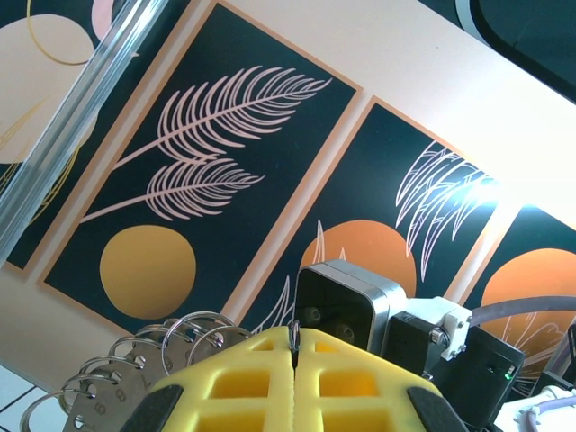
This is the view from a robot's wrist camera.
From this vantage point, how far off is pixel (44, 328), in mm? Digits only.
653
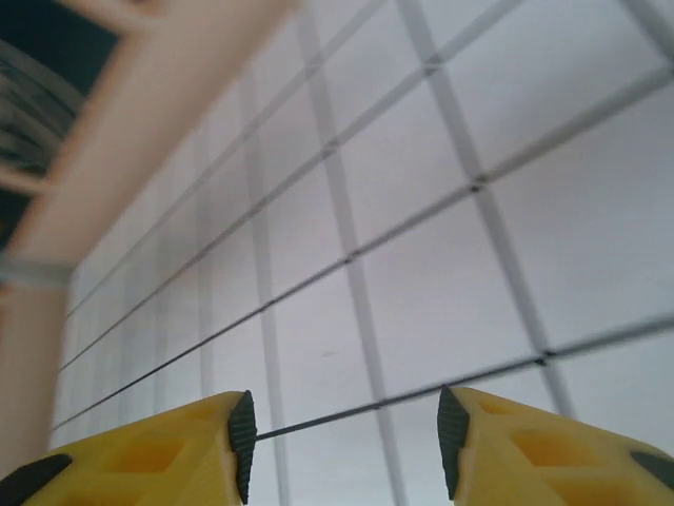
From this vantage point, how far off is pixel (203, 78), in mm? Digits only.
514
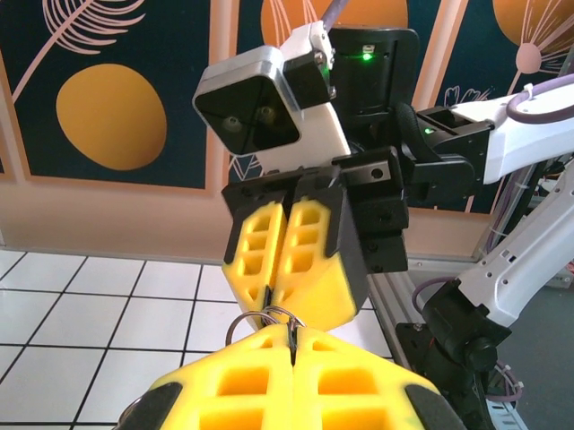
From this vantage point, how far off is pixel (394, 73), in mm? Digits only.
233
